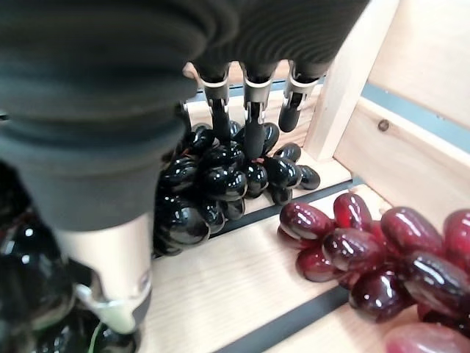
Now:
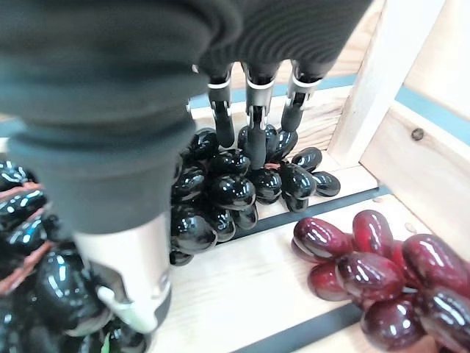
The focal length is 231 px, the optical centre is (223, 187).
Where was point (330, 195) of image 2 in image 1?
[311, 189]
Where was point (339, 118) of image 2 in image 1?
[313, 115]
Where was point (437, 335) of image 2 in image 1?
[422, 298]
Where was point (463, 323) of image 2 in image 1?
[442, 282]
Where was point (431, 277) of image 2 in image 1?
[409, 246]
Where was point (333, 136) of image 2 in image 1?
[308, 133]
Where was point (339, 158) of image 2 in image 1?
[315, 154]
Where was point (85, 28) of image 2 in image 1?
on the gripper
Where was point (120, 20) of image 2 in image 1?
on the gripper
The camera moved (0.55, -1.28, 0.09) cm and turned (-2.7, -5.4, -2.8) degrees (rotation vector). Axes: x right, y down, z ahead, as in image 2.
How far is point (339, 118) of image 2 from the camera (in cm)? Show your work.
Match in image 1: (313, 115)
Lens distortion: small
Without the rotation = (313, 115) rotated by (2.7, 5.4, 2.8) degrees = (345, 105)
Parallax in y = 105 - 118 = -13 px
Pixels from centre = 105 - 187 = -82 px
Depth = (focal length * move down - pixels from centre * move ahead) / parallax = (231 * (-1.28) - (-82) * 0.09) / (-13) = (-295.68 - (-7.38)) / (-13) = -288.3 / (-13) = 22.2 cm
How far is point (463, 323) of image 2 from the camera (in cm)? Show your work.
Match in image 1: (442, 282)
Lens distortion: too large to triangulate
Depth by eye ~ 8.4 cm
